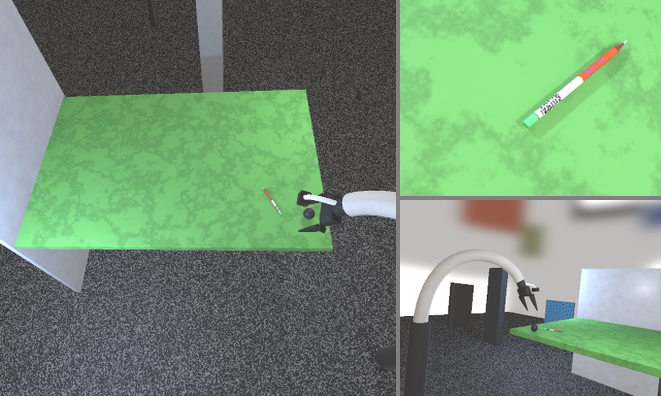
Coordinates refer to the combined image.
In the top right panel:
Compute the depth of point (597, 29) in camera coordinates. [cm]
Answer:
Its depth is about 27.7 cm.
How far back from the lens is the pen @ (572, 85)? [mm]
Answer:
Somewhere near 248 mm.
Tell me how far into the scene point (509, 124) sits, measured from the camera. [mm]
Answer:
Maybe 231 mm.
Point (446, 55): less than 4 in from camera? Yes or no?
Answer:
No.
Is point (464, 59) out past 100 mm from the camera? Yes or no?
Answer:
Yes.
